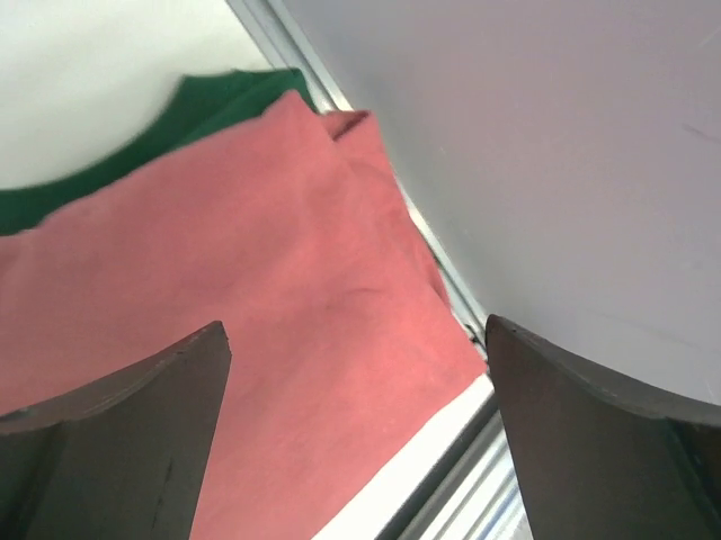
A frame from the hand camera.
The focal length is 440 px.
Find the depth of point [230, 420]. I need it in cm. 26.6
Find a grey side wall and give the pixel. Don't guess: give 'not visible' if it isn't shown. [563, 146]
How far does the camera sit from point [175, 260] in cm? 24.2
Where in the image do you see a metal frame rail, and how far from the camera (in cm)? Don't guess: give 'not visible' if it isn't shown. [451, 495], 38.4 cm
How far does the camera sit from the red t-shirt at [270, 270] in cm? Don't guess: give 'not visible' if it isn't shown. 27.6
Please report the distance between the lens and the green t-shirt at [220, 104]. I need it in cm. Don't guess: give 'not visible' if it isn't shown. 25.9
